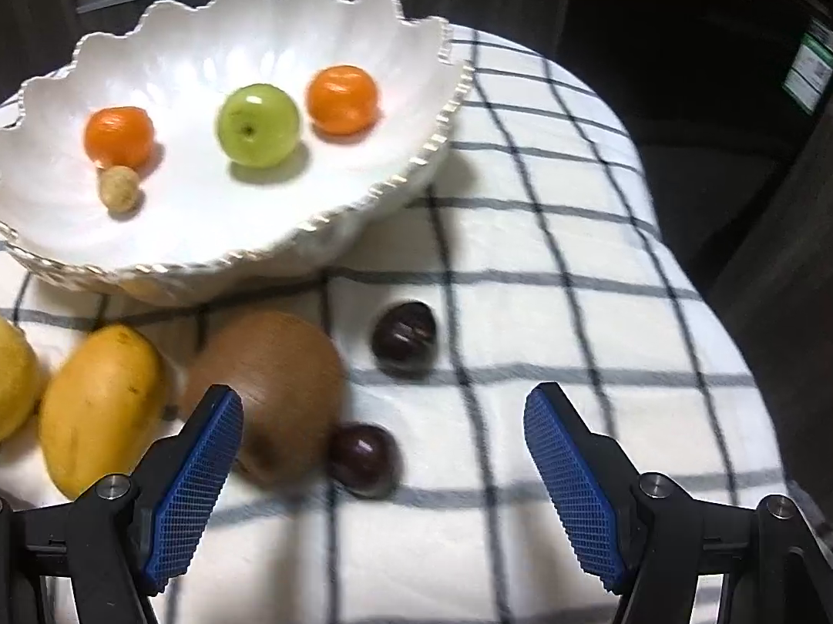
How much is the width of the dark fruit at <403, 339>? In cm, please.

2.6 centimetres

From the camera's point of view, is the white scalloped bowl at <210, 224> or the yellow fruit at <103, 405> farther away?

The white scalloped bowl

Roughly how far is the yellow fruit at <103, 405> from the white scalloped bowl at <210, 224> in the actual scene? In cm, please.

12.0 centimetres

